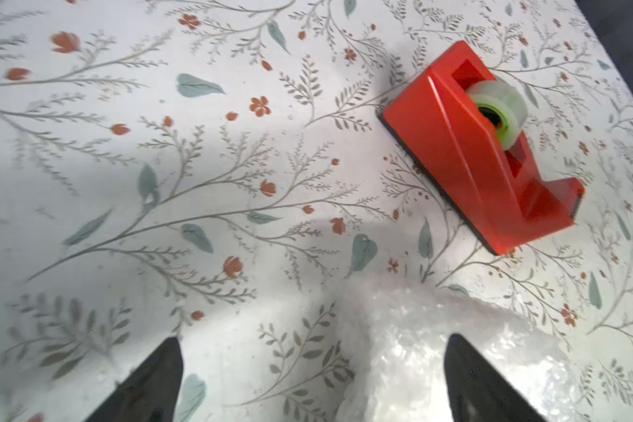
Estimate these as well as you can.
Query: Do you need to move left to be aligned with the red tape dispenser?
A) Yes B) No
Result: B) No
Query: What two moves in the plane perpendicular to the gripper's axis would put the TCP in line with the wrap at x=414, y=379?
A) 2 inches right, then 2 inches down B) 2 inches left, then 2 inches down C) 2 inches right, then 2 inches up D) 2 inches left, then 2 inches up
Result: A) 2 inches right, then 2 inches down
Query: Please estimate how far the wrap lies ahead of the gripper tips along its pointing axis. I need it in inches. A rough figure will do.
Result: 1 inch
